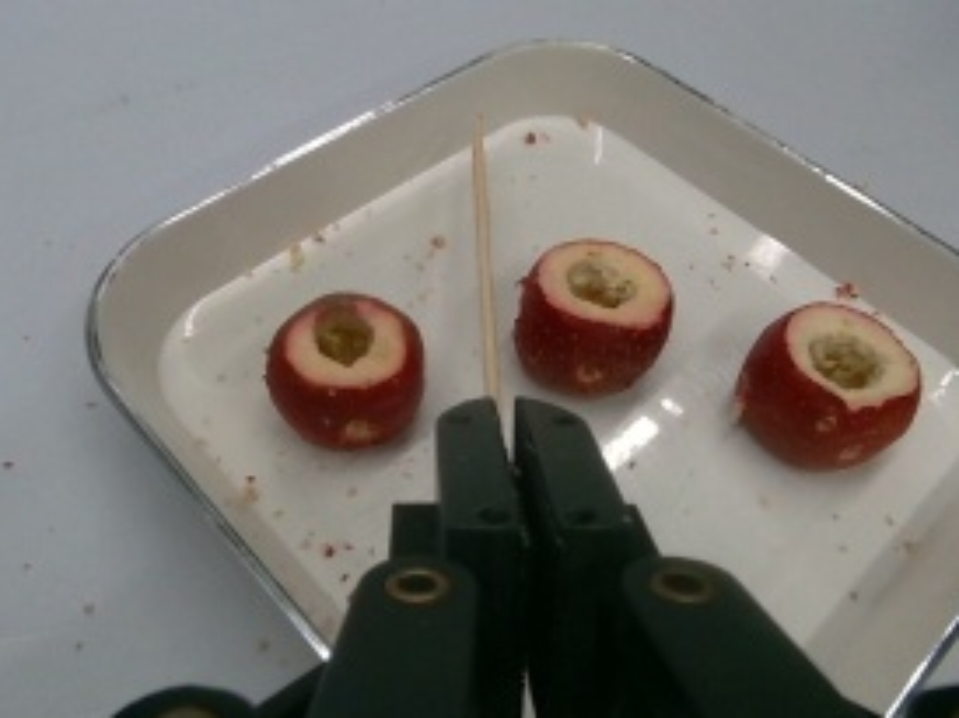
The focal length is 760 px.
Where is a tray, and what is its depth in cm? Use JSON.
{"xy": [866, 551], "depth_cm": 13.8}
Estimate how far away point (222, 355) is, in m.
0.155
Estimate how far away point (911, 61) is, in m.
0.231
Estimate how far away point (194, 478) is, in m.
0.132
